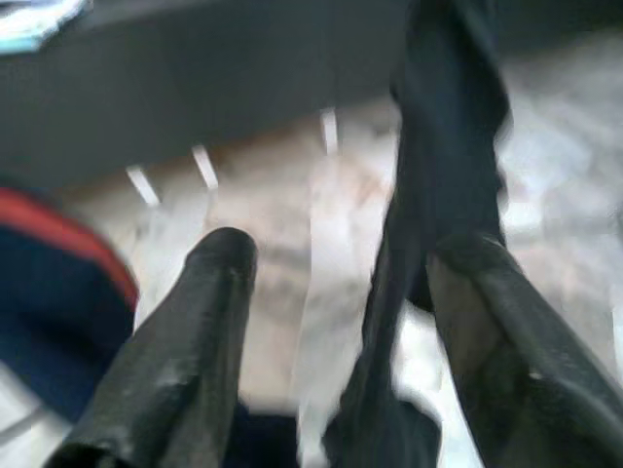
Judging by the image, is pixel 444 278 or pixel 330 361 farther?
pixel 330 361

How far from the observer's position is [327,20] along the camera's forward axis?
0.83 meters

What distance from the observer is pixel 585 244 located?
88.2cm

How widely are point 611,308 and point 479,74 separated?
2.792 feet

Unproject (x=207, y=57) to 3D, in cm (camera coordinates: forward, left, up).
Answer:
(82.9, 21.4, 38.8)

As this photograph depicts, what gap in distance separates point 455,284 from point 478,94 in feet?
0.42

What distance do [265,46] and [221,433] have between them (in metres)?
0.89

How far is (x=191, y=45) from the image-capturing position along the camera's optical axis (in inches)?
31.97

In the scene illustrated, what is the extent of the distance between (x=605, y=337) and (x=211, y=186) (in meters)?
1.03

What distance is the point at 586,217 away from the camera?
92.6 centimetres

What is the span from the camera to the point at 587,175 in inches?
39.72

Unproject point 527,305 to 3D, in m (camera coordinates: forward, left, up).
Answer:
(0.066, -0.038, -0.012)

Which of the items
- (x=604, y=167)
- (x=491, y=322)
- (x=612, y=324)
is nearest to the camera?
(x=491, y=322)

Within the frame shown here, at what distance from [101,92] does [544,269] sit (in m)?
1.04

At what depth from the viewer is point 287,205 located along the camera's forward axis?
3.523 feet

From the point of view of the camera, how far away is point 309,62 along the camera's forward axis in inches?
34.77

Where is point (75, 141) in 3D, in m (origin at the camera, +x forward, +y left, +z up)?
(0.883, 0.528, 0.220)

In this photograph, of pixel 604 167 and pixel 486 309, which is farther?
pixel 604 167

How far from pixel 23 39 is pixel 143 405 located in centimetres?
95.5

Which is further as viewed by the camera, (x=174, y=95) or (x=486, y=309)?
(x=174, y=95)

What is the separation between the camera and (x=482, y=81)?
176 mm

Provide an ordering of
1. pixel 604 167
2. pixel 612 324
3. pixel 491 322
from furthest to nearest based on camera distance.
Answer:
pixel 604 167 > pixel 612 324 > pixel 491 322

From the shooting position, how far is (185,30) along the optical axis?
79.9 cm
